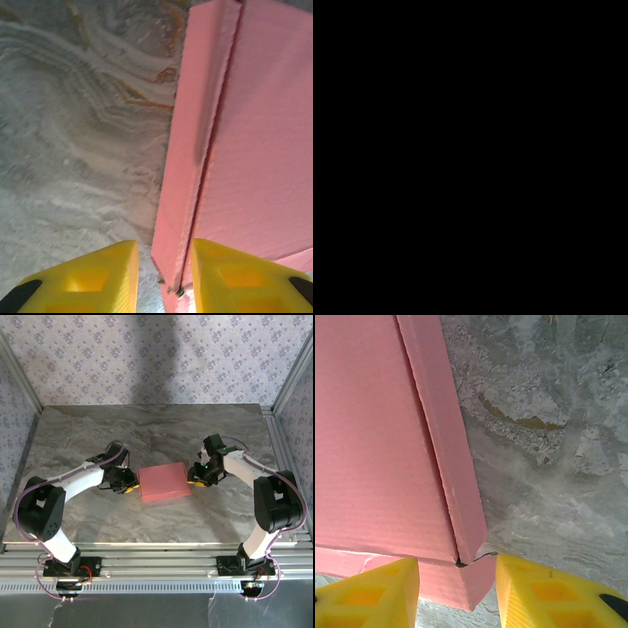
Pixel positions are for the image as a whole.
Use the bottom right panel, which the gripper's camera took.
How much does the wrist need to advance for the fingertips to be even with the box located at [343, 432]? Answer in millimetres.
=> 51
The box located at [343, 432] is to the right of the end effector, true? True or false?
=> false
